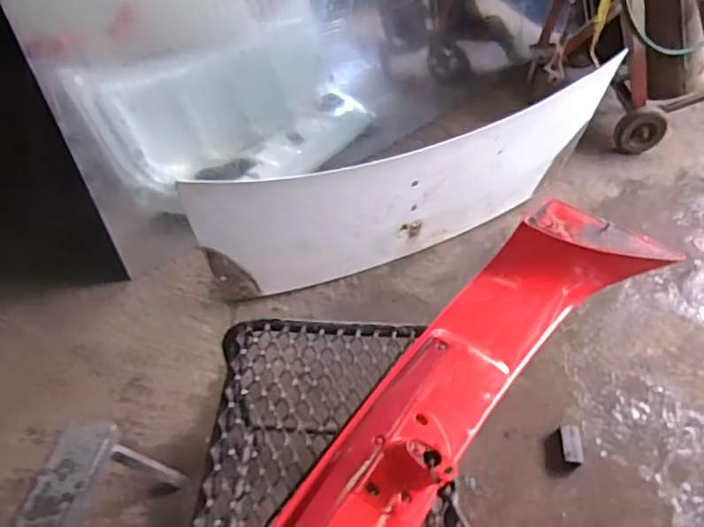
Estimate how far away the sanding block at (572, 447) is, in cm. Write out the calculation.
Endpoints: (568, 424), (574, 464)
Physical size ≈ 9.8 cm
Apparent size = √((574 − 568)² + (464 − 424)²) = 40 px
Focal length ≈ 560 px
Distance from the camera = focal length × physical size / apparent size = 560 × 9.8 / 40 = 137.2 cm
